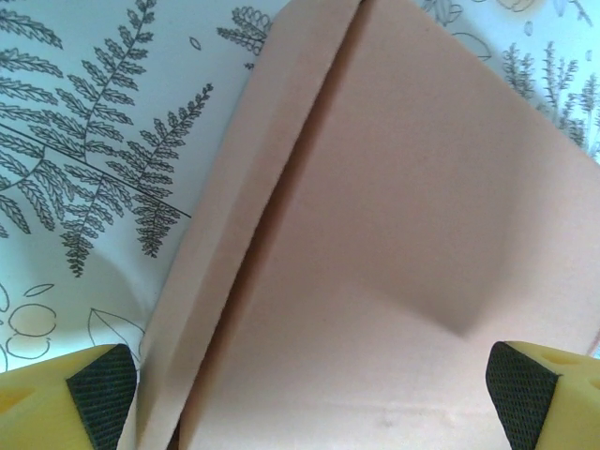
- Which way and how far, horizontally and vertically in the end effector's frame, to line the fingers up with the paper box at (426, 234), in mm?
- Right: 32mm / up: 26mm.
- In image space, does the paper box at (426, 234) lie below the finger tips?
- No.
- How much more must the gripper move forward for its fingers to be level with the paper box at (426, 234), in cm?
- 1.9cm.
